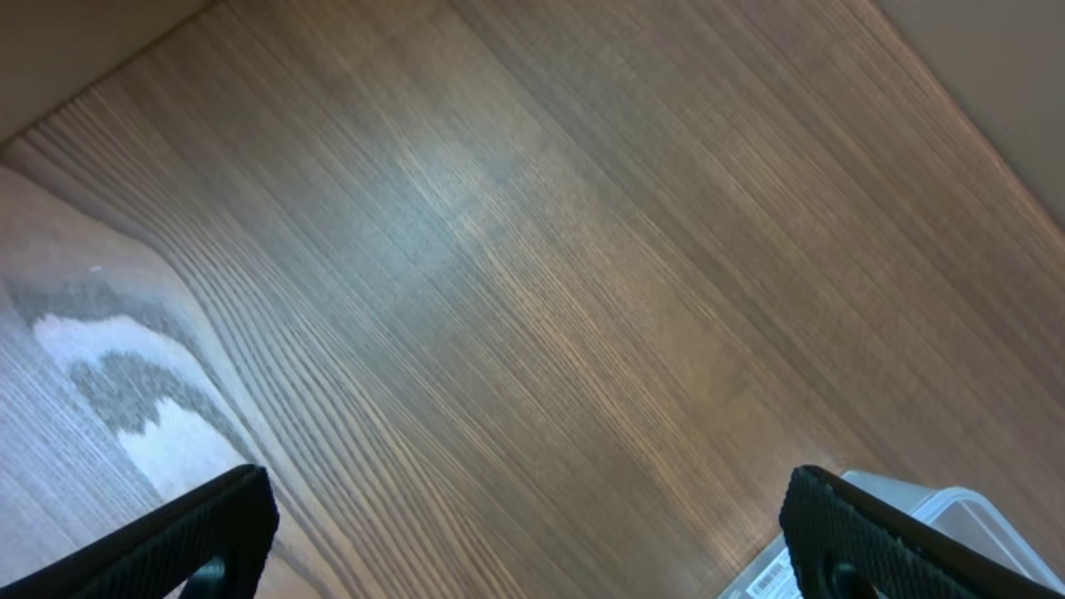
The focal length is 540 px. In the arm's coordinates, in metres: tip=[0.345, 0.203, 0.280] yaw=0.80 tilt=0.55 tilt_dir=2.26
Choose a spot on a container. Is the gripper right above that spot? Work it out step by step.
Container: at (956, 509)
Spot straight below the gripper: (503, 386)
Offset right in the image ≈ 0.280 m
Offset up in the image ≈ -0.070 m
Image right, in the arm's axes = (cos(yaw), sin(yaw)) = (cos(0.80), sin(0.80)) = (0.697, 0.717)
Image up, in the arm's axes = (-sin(yaw), cos(yaw)) = (-0.717, 0.697)
Move = offset right * image right + offset up * image up = 0.280 * (0.697, 0.717) + (-0.070) * (-0.717, 0.697) = (0.245, 0.152) m
Goal = tip + move = (0.345, 0.203) + (0.245, 0.152) = (0.590, 0.355) m
Length of the move = sqrt(0.245^2 + 0.152^2) = 0.288 m
Lined up (within 0.02 m)? 0.288 >= 0.02, so no
